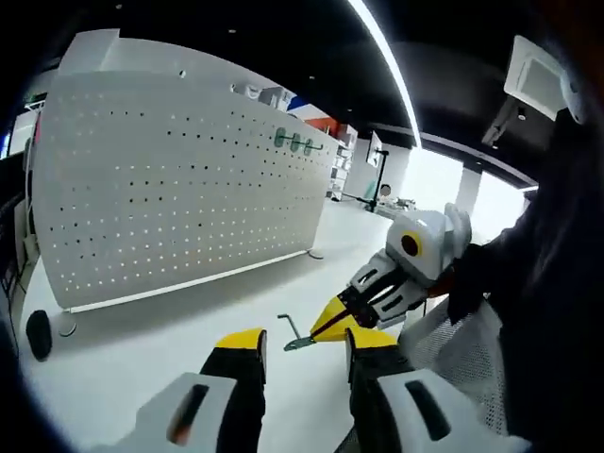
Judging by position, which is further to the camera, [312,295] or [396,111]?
[396,111]

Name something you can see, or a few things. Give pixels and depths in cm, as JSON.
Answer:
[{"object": "white perforated mounting plate", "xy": [179, 179], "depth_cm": 26.3}]

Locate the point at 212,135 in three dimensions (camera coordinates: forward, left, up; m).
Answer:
(0.276, 0.150, 0.163)

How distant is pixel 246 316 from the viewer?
320 millimetres

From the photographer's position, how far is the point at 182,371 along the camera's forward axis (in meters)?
0.178

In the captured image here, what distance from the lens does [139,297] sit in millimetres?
256

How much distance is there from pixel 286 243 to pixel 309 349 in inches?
12.50

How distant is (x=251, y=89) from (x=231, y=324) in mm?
2871

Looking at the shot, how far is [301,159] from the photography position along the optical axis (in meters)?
0.467

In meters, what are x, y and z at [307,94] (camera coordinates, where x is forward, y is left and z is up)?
(3.360, -0.069, 2.853)

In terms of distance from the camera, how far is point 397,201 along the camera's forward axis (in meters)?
3.606

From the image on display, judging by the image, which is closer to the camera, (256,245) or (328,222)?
(256,245)

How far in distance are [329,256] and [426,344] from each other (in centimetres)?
43.9

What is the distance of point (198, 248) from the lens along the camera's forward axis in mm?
338

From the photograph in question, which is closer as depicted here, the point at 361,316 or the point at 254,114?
the point at 361,316

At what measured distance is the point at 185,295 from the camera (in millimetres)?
316

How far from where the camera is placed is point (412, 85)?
7.035 feet

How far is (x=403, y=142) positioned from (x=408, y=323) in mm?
5779
